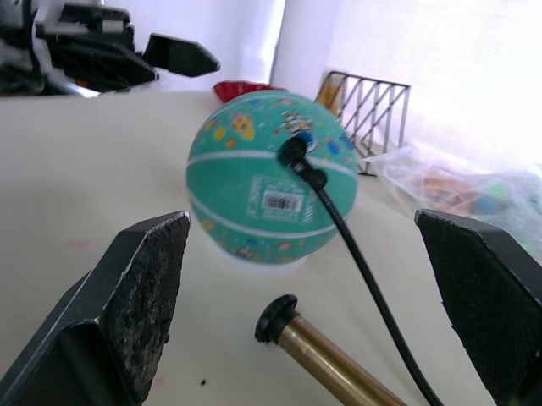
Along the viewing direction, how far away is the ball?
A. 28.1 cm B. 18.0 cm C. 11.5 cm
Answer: A
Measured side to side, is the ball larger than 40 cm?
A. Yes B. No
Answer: B
